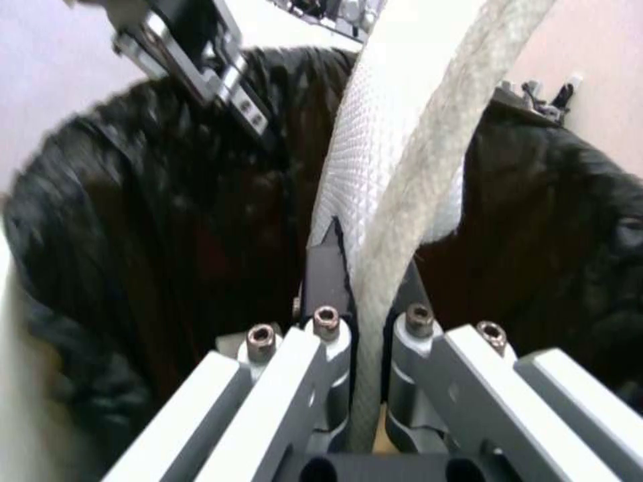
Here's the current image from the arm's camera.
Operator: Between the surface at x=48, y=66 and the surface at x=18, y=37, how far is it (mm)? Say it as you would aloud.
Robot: forty-two millimetres
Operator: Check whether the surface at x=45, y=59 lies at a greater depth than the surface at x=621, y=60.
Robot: no
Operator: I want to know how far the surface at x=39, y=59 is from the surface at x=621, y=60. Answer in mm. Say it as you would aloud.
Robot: one thousand seven hundred forty-three millimetres
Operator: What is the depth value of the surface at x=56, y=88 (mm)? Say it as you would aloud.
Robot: five hundred thirty-seven millimetres
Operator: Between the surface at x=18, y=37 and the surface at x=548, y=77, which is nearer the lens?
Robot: the surface at x=18, y=37
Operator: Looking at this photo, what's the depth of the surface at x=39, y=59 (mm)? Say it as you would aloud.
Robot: five hundred nineteen millimetres
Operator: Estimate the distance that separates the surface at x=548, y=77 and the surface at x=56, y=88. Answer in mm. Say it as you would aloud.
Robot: one thousand seven hundred eighty-five millimetres
